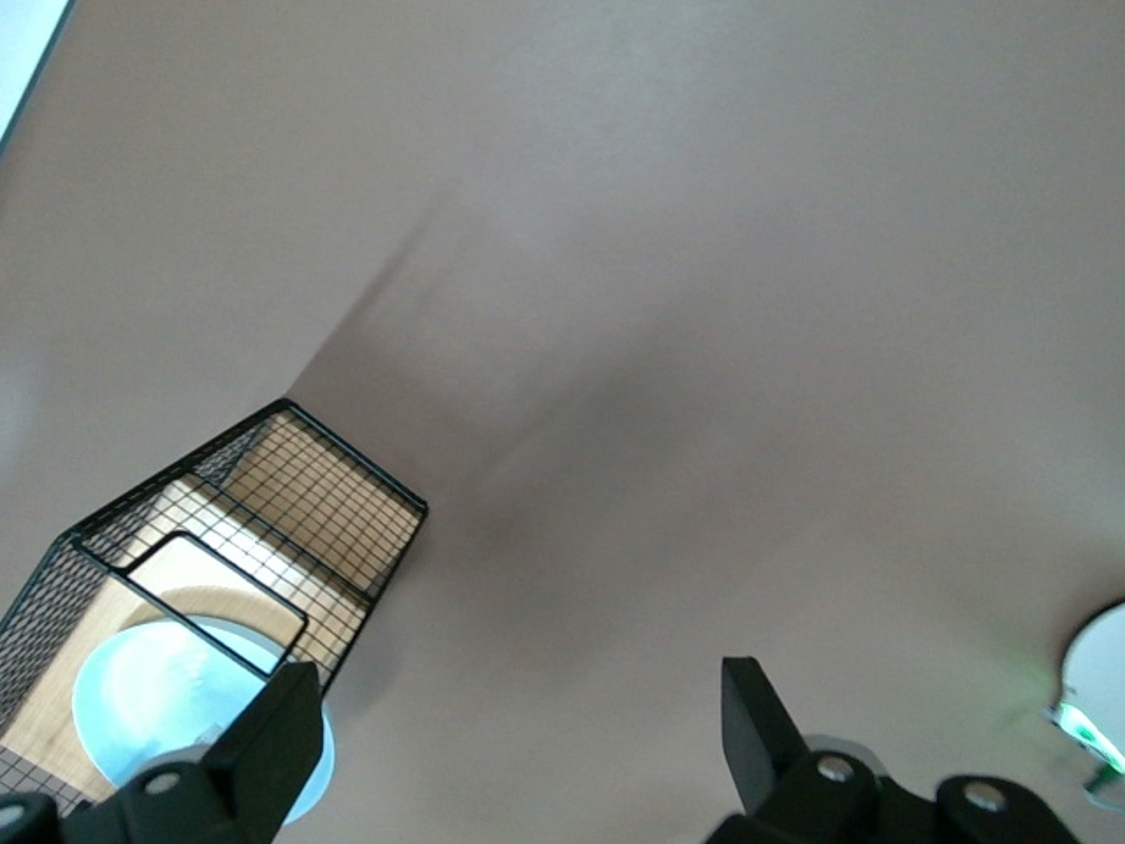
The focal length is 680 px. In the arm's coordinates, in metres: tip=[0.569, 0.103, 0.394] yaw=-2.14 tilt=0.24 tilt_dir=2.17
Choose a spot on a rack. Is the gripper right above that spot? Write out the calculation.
Rack: pixel (213, 545)
Going straight down, the gripper lands at: (595, 332)
Gap right in the image: about -0.232 m
Gap up in the image: about -0.101 m
Image right, in the arm's axes = (cos(yaw), sin(yaw)) = (cos(-2.14), sin(-2.14)) = (-0.539, -0.842)
Image up, in the arm's axes = (-sin(yaw), cos(yaw)) = (0.842, -0.539)
Move = gap right * image right + gap up * image up = -0.232 * (-0.539, -0.842) + (-0.101) * (0.842, -0.539) = (0.040, 0.250) m
Target = tip + move = (0.569, 0.103) + (0.040, 0.250) = (0.609, 0.353) m
Length of the move = sqrt(0.040^2 + 0.250^2) = 0.253 m
Lined up (within 0.02 m)? 0.253 >= 0.02, so no
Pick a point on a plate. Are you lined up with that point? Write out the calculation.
Plate: pixel (152, 693)
Going straight down, the gripper lands at: (595, 332)
Gap right in the image: about -0.304 m
Gap up in the image: about -0.223 m
Image right, in the arm's axes = (cos(yaw), sin(yaw)) = (cos(-2.14), sin(-2.14)) = (-0.539, -0.842)
Image up, in the arm's axes = (-sin(yaw), cos(yaw)) = (0.842, -0.539)
Move = gap right * image right + gap up * image up = -0.304 * (-0.539, -0.842) + (-0.223) * (0.842, -0.539) = (-0.024, 0.376) m
Target = tip + move = (0.569, 0.103) + (-0.024, 0.376) = (0.545, 0.479) m
Length of the move = sqrt((-0.024)^2 + 0.376^2) = 0.377 m
Lined up (within 0.02 m)? 0.377 >= 0.02, so no
